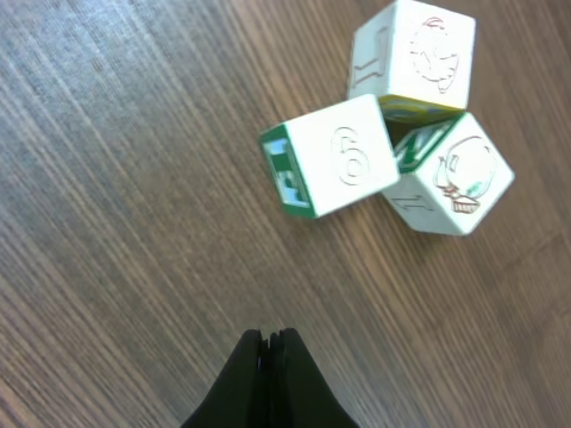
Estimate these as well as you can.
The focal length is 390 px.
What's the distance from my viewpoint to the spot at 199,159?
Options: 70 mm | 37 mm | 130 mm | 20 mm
130 mm
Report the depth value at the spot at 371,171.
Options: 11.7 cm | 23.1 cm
11.7 cm
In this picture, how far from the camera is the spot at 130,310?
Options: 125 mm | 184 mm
125 mm
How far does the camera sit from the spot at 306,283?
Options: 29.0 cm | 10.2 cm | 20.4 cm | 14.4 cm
14.4 cm
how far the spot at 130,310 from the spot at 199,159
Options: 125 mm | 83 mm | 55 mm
55 mm
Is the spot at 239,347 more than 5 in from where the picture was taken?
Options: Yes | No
No
